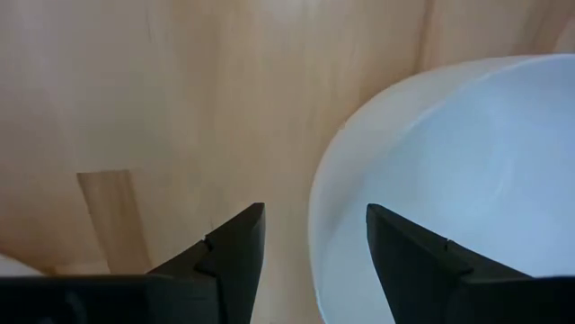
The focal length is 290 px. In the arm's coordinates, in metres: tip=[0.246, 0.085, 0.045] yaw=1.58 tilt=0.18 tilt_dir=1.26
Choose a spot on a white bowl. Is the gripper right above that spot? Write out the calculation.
White bowl: pixel (452, 152)
Spot straight below the gripper: (293, 165)
Gap right in the image ≈ 0.088 m
Gap up in the image ≈ 0.004 m
Image right, in the arm's axes = (cos(yaw), sin(yaw)) = (cos(1.58), sin(1.58)) = (-0.009, 1.000)
Image up, in the arm's axes = (-sin(yaw), cos(yaw)) = (-1.000, -0.009)
Move = gap right · image right + gap up · image up = 0.088 · (-0.009, 1.000) + 0.004 · (-1.000, -0.009) = (-0.005, 0.088) m
New position = tip + move = (0.246, 0.085) + (-0.005, 0.088) = (0.241, 0.173) m
Distance to move = √((-0.005)² + 0.088²) = 0.088 m
Lined up (within 0.02 m)? 0.088 ≥ 0.02, so no
